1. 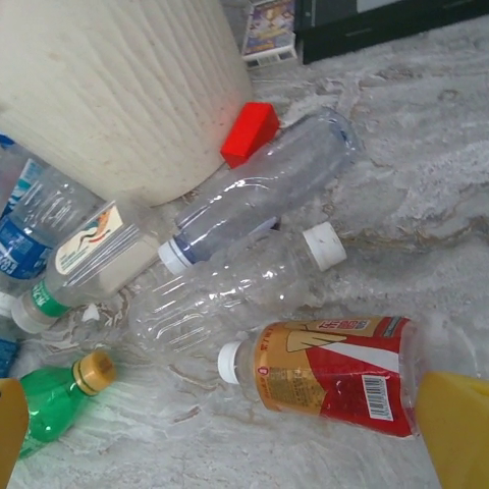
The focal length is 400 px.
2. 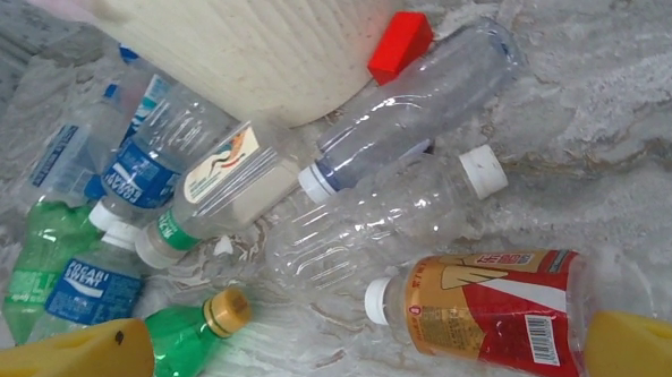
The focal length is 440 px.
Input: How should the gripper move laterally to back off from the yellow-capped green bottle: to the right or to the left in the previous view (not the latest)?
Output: right
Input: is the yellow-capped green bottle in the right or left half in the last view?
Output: left
